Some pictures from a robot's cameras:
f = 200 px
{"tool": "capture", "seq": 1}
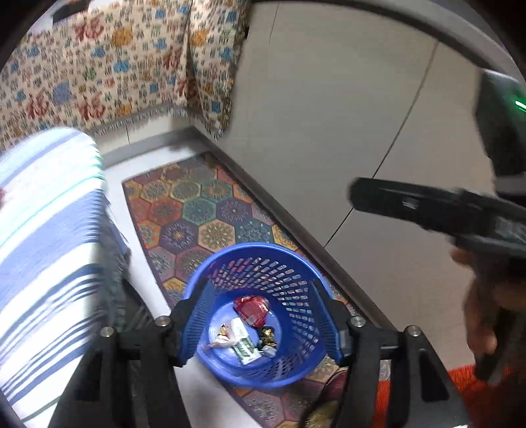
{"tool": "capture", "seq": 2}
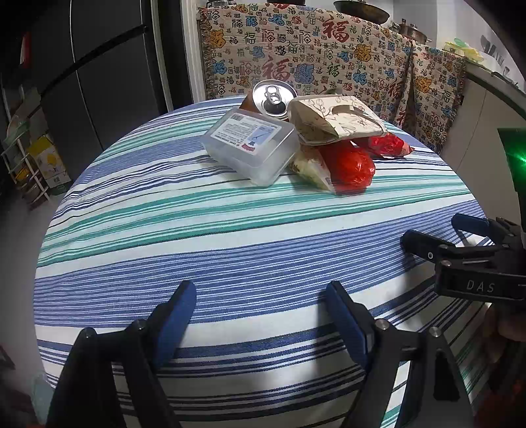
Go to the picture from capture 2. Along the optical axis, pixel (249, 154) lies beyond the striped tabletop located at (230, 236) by 24mm.
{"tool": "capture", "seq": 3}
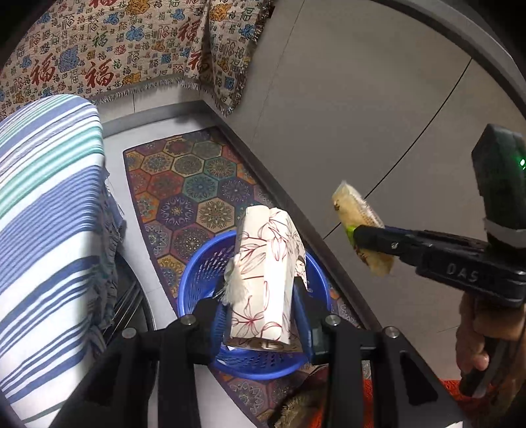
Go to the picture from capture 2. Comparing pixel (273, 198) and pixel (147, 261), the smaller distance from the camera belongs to pixel (147, 261).
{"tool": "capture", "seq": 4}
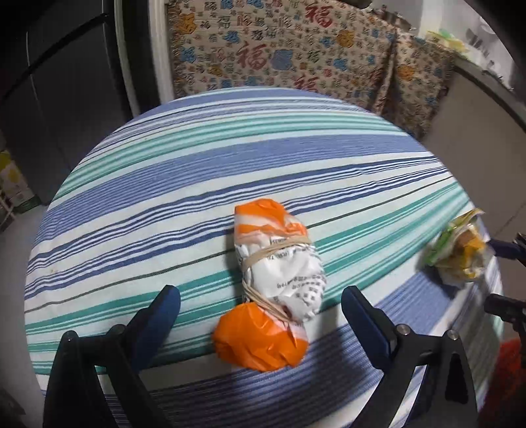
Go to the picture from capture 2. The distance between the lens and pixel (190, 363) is 95mm.
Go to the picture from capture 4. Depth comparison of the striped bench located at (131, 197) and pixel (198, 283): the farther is the striped bench located at (131, 197).
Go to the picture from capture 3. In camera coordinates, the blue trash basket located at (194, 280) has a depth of 323mm.
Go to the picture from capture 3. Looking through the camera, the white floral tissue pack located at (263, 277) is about 107mm away.
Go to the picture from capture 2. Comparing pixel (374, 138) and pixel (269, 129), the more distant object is pixel (374, 138).
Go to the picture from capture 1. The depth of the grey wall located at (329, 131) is 400mm.
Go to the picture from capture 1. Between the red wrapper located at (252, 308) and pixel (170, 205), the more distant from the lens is pixel (170, 205).
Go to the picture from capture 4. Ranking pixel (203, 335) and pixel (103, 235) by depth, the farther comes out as pixel (103, 235).
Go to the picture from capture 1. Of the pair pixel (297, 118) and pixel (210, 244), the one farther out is pixel (210, 244).
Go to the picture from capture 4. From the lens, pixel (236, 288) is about 131mm away.
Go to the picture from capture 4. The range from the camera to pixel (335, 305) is 127mm.
